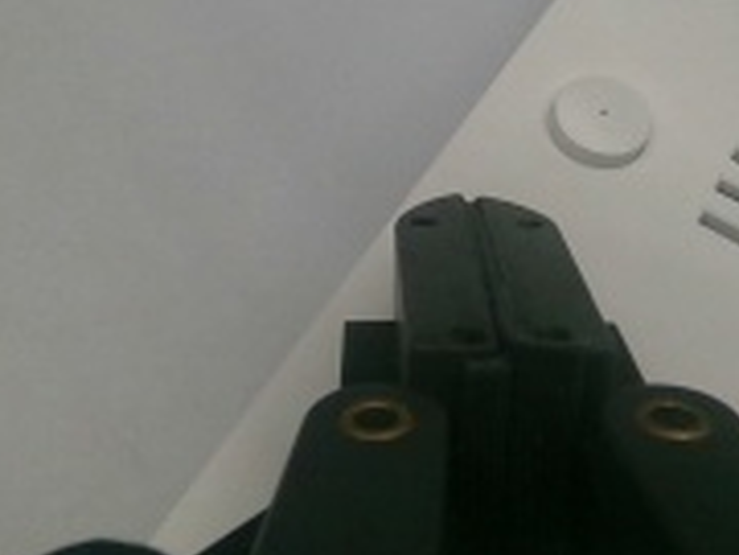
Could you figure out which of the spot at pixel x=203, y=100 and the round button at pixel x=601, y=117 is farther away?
The spot at pixel x=203, y=100

